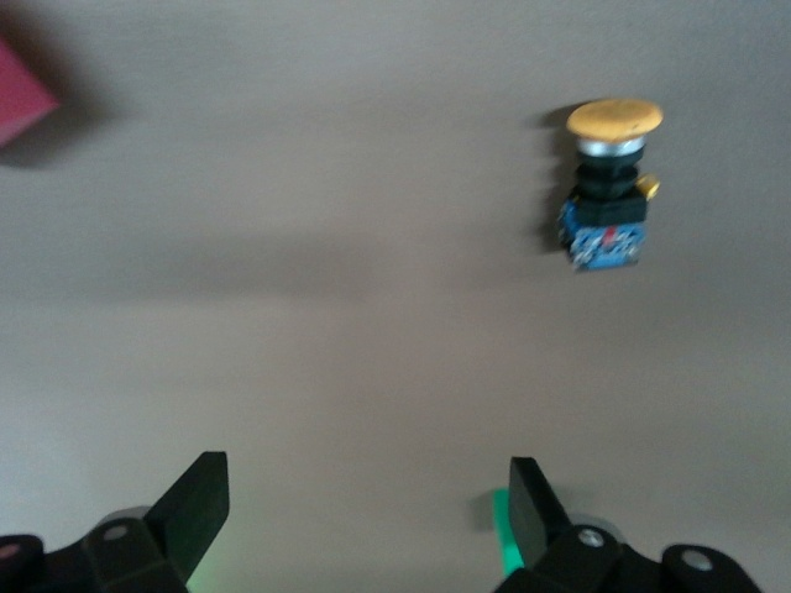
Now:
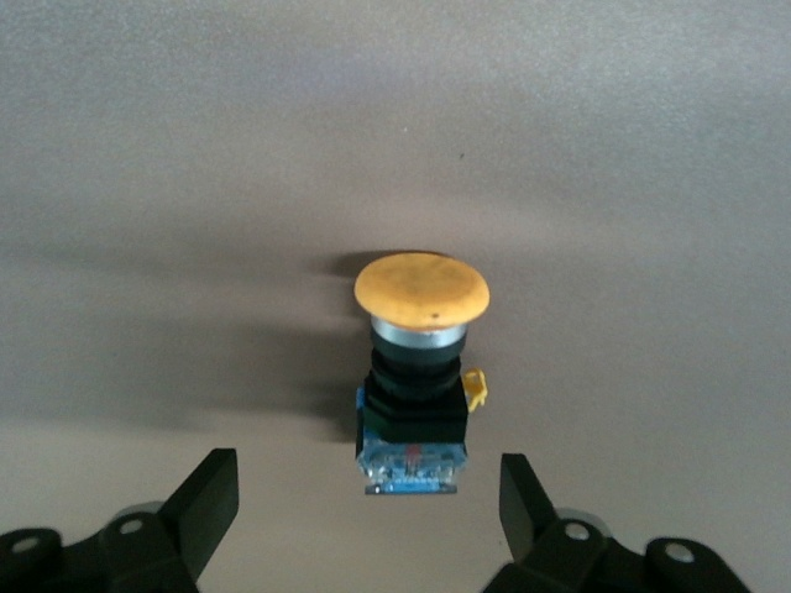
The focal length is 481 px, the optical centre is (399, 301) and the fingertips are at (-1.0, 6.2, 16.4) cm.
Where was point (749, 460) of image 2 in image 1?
out of view
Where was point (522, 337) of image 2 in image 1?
[679, 152]
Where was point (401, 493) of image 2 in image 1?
[600, 268]
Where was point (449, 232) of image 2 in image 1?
[624, 83]
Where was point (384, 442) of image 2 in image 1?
[591, 229]
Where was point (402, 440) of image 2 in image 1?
[603, 225]
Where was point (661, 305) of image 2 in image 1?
[781, 122]
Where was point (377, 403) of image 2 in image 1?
[585, 203]
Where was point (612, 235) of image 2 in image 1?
[745, 69]
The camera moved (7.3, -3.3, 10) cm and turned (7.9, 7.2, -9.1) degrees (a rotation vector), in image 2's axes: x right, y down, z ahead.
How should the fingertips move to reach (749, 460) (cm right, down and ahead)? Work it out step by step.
In image 1: out of view, so can't triangulate
Depth ~ 19.9 cm
Right of the camera ~ 14.7 cm
Down from the camera ~ 6.6 cm
Offset = (right, down, depth) - fingertips = (14.7, 6.6, 19.9) - (-1.0, 6.2, 16.4) = (15.7, 0.4, 3.5) cm
Between the fingers? no
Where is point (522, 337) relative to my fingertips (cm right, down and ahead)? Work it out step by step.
In image 1: (679, 152)
Lens distortion: small
With the camera's turn undone = (679, 152) rotated by (-7.9, -7.2, 9.1) degrees = (610, 266)
Parallax in x = 610 - 522 = 88 px
Pixels from centre = 610 - 399 = 211 px
Depth = (focal length * move right - pixels from centre * move ahead) / parallax = (481 * 7.3 - 211 * 10) / 88 = (3511.3 - 2110) / 88 = 1401.3 / 88 = 15.9 cm
Right of the camera = (x - centre x) * depth / focal length = (522 - 399) * 15.9 / 481 = 4.1 cm
Down from the camera = (y - centre y) * depth / focal length = (337 - 301) * 15.9 / 481 = 1.2 cm
Offset = (right, down, depth) - fingertips = (4.1, 1.2, 15.9) - (-1.0, 6.2, 16.4) = (5.1, -5.0, -0.5) cm
Between the fingers? no
